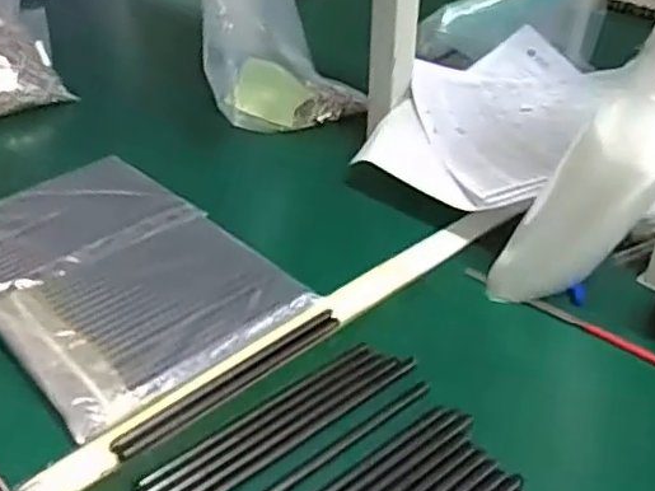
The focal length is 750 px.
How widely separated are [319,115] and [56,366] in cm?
42.7

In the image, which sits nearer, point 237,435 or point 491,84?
point 237,435

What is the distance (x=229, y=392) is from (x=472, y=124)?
36.0 cm

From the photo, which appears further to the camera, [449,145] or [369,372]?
[449,145]

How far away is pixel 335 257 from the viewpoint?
0.823m

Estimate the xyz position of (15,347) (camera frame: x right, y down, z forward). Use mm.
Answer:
(-210, 69, 514)

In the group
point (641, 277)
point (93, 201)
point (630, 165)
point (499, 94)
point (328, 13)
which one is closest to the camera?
point (630, 165)

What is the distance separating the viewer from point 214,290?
0.548m

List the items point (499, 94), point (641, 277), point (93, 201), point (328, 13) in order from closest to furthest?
point (641, 277) < point (93, 201) < point (499, 94) < point (328, 13)

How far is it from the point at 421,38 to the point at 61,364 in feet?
2.127

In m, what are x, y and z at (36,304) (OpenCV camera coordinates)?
(-0.206, 0.042, 0.540)

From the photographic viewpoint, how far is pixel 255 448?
45.3 centimetres

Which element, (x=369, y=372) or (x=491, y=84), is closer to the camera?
(x=369, y=372)

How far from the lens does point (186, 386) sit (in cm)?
48.9

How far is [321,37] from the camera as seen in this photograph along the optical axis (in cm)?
119.3

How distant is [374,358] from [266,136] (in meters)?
0.369

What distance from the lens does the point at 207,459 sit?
446 millimetres

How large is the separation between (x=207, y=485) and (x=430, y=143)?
0.374 m

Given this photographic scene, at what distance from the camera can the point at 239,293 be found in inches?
21.61

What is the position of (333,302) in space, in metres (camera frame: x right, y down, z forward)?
(0.005, 0.042, 0.561)

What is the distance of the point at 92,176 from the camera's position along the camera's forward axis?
27.74 inches

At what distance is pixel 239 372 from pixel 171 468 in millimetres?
83

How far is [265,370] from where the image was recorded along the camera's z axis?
0.503m
